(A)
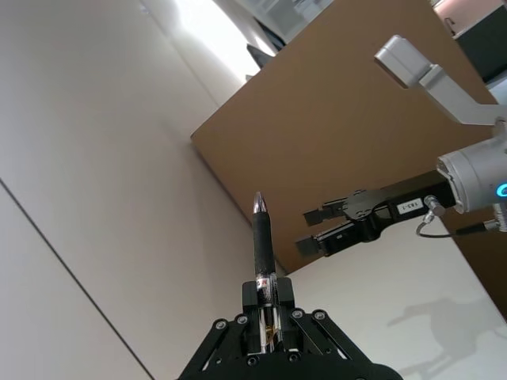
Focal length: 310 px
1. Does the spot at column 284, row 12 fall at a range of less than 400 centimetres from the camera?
yes
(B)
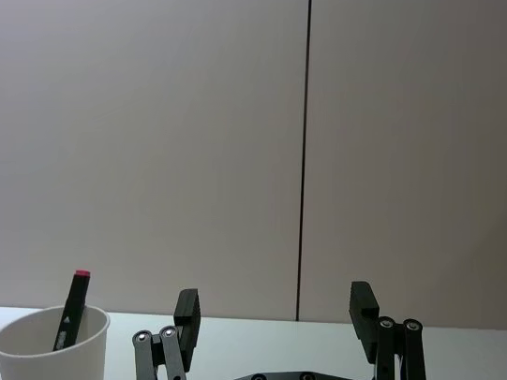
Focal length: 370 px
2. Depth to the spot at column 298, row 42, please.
50.4 centimetres
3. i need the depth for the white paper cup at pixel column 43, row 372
27.9 centimetres
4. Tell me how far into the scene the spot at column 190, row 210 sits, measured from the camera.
55.2 centimetres
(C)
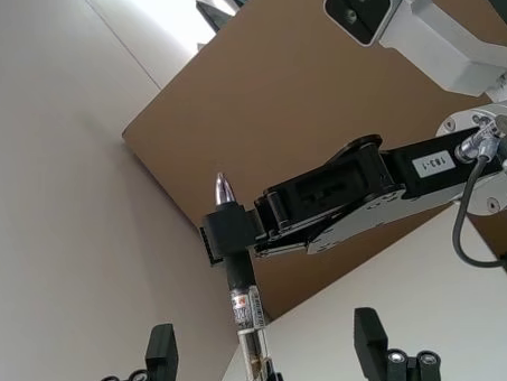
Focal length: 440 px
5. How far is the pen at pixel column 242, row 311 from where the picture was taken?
18.8 centimetres
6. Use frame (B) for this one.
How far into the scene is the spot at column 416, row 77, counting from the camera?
49.4 centimetres
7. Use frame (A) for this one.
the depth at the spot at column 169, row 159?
89.6 centimetres
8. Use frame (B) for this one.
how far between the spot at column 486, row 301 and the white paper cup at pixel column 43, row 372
56.0 centimetres
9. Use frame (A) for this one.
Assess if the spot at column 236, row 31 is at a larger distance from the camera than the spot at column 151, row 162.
yes
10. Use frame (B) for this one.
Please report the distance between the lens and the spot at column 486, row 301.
52.9 centimetres
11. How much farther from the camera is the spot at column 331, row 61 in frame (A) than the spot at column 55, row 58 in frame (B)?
22.7 centimetres
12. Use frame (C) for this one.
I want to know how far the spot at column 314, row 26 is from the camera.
77.3 centimetres
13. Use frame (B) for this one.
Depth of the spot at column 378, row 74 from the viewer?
49.9 centimetres
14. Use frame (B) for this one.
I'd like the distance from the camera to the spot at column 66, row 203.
56.5 centimetres
